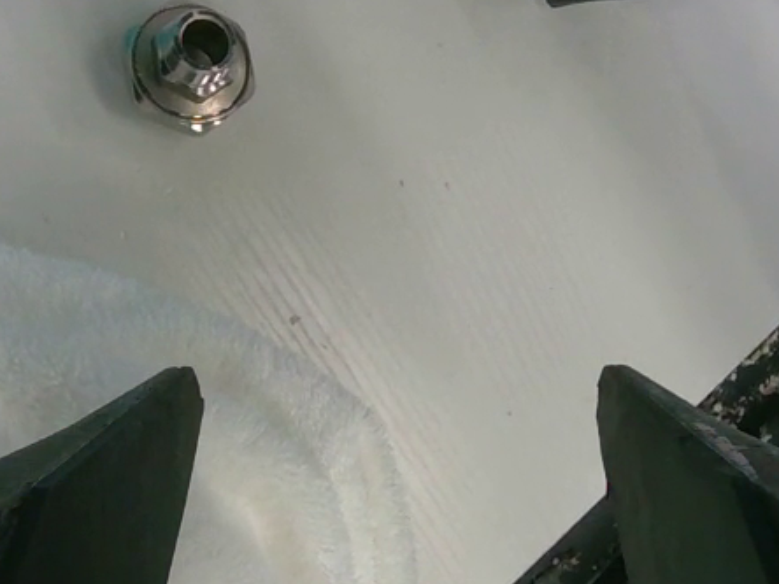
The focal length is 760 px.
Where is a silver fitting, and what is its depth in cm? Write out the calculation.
Location: (190, 71)
Edges: (130, 82), (250, 55)
Size in the image = √((250 − 130)² + (82 − 55)²) = 123 px
True size ≈ 3.8 cm
Distance = focal length × true size ÷ size in the image = 760 × 3.8 ÷ 123 = 23.5 cm
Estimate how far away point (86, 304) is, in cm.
22.0
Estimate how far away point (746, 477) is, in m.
0.089
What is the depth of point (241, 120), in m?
0.277
